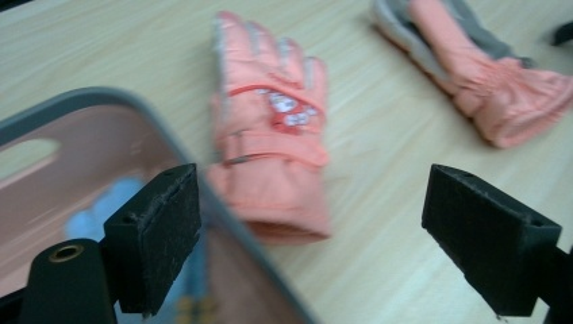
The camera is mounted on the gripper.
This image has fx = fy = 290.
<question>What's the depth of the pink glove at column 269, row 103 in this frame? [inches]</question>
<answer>9.0</answer>
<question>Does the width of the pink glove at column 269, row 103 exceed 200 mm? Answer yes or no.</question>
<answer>No</answer>
